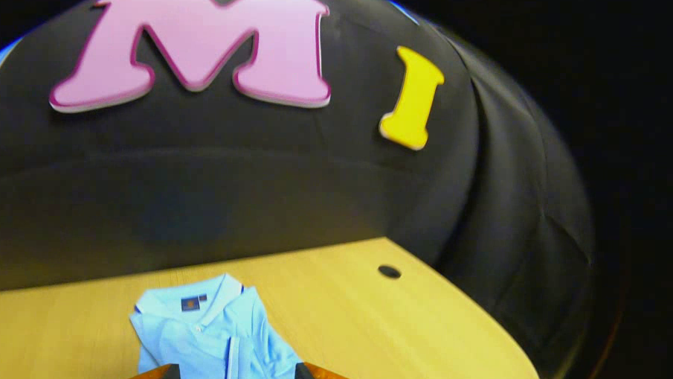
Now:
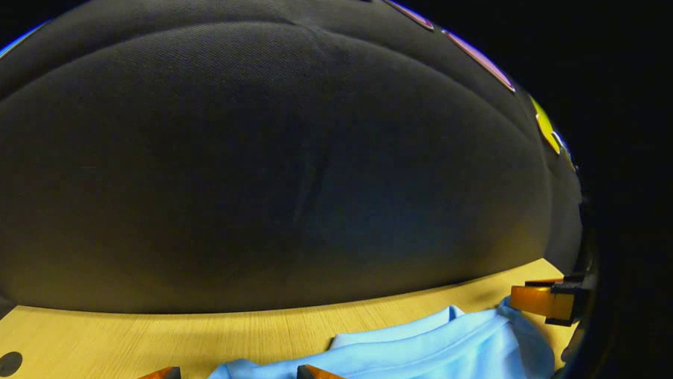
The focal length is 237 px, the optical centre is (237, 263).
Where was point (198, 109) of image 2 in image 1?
[63, 196]
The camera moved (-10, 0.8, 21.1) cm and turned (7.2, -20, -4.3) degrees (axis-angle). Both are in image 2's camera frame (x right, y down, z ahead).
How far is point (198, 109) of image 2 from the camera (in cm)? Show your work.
Same point in image 1: (63, 196)
Lens distortion: too large to triangulate
Depth by eye ≈ 9.0 cm
